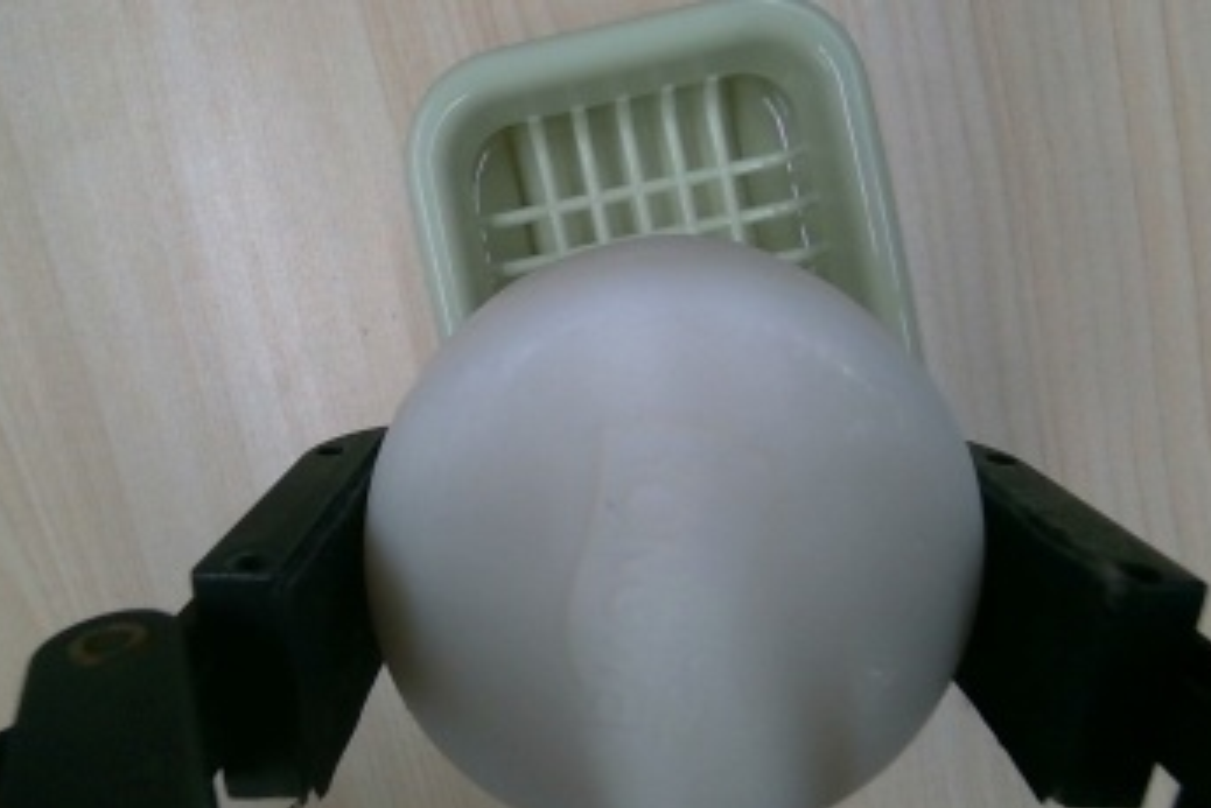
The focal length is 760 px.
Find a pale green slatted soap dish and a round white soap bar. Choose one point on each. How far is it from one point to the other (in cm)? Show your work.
Pale green slatted soap dish: at (677, 120), depth ≈ 14.6 cm
Round white soap bar: at (677, 540), depth ≈ 6.9 cm
Offset in the image plane ≈ 6.9 cm
Depth offset = 14.6 - 6.9 = 7.7 cm
Distance = sqrt(offset in the image plane^2 + depth offset^2) = sqrt(6.9^2 + 7.7^2) = 10.3 cm
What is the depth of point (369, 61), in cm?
16.4
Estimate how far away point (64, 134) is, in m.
0.17
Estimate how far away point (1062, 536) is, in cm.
7.0
